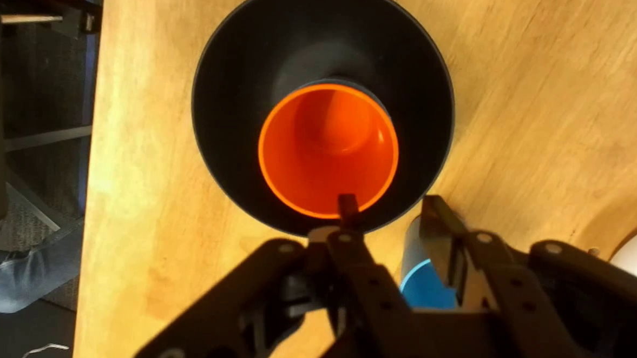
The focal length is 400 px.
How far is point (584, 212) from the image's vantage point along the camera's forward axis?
327mm

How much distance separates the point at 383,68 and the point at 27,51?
121.3 centimetres

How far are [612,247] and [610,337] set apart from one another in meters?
0.291

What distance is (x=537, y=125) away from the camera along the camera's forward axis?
1.000ft

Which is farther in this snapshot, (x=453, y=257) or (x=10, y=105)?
(x=10, y=105)

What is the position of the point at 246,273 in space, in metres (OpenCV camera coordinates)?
(-0.019, 0.026, 0.107)

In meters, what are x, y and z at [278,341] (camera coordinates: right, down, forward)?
(-0.012, 0.047, 0.115)

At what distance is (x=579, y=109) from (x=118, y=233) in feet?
1.381

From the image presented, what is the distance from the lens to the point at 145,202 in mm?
377

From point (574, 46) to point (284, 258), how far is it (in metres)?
0.278

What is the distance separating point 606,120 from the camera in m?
0.297

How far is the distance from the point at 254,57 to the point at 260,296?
0.224 meters

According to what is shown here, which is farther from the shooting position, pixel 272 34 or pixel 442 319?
pixel 272 34

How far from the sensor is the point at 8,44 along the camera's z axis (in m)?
1.101

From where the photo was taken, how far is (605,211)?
1.066 feet

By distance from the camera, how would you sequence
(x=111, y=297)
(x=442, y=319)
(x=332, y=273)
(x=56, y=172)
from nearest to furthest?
(x=442, y=319) < (x=332, y=273) < (x=111, y=297) < (x=56, y=172)

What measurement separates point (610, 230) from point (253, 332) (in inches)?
13.68

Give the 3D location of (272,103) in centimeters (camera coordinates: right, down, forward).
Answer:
(-3.7, -6.1, 32.0)

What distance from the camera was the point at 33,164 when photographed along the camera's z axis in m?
1.251

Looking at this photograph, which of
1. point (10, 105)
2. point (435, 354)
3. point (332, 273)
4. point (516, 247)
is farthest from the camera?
point (10, 105)

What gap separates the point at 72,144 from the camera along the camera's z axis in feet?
3.958

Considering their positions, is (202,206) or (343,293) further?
(202,206)

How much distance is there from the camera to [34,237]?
1.357 metres
